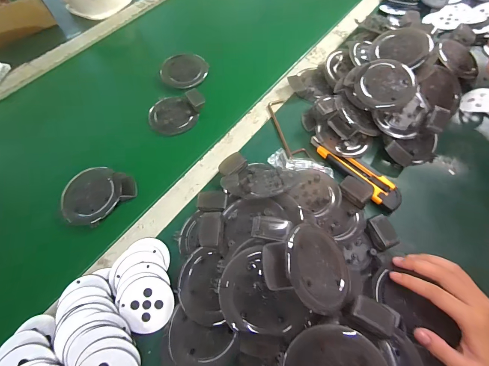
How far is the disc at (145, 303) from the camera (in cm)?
30.2
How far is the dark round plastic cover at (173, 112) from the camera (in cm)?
46.3
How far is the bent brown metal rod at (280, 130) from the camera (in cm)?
43.9
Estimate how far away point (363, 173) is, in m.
0.380
